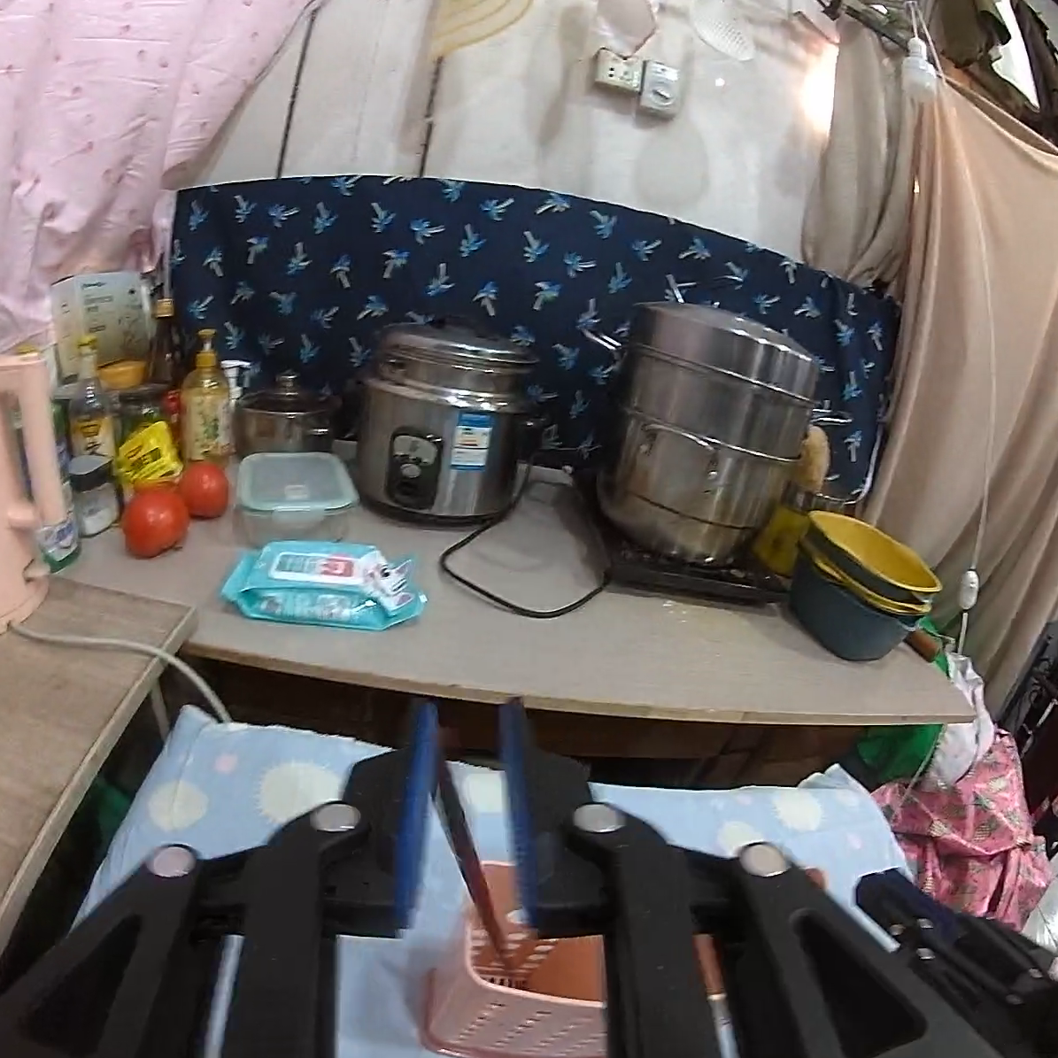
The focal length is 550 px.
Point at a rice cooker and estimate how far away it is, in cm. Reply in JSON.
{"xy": [448, 421], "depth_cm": 67.2}
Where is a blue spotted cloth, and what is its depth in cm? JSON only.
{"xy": [296, 274], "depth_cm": 84.2}
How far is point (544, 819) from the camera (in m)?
0.08
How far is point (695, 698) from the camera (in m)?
0.52
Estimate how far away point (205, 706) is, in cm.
48.3
